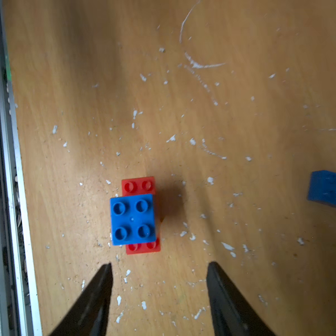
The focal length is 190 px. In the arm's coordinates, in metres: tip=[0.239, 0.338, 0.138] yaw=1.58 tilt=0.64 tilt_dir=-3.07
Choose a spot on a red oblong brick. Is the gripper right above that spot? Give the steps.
Red oblong brick: at (138, 186)
Where the gripper would land: (160, 232)
Error right in the image ≈ -0.020 m
Error up in the image ≈ 0.046 m
Image right, in the arm's axes = (cos(yaw), sin(yaw)) = (cos(1.58), sin(1.58)) = (-0.009, 1.000)
Image up, in the arm's axes = (-sin(yaw), cos(yaw)) = (-1.000, -0.009)
Move = error right × image right + error up × image up = -0.020 × (-0.009, 1.000) + 0.046 × (-1.000, -0.009) = (-0.046, -0.020) m
Target = tip + move = (0.239, 0.338) + (-0.046, -0.020) = (0.193, 0.318) m
Distance to move = √((-0.046)² + (-0.020)²) = 0.050 m
Lined up (within 0.02 m)? 0.050 ≥ 0.02, so no
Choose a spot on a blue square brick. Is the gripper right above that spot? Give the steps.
Blue square brick: at (132, 219)
Where the gripper would land: (160, 232)
Error right in the image ≈ -0.018 m
Error up in the image ≈ 0.021 m
Image right, in the arm's axes = (cos(yaw), sin(yaw)) = (cos(1.58), sin(1.58)) = (-0.009, 1.000)
Image up, in the arm's axes = (-sin(yaw), cos(yaw)) = (-1.000, -0.009)
Move = error right × image right + error up × image up = -0.018 × (-0.009, 1.000) + 0.021 × (-1.000, -0.009) = (-0.021, -0.018) m
Target = tip + move = (0.239, 0.338) + (-0.021, -0.018) = (0.218, 0.320) m
Distance to move = √((-0.021)² + (-0.018)²) = 0.028 m
Lined up (within 0.02 m)? 0.028 ≥ 0.02, so no
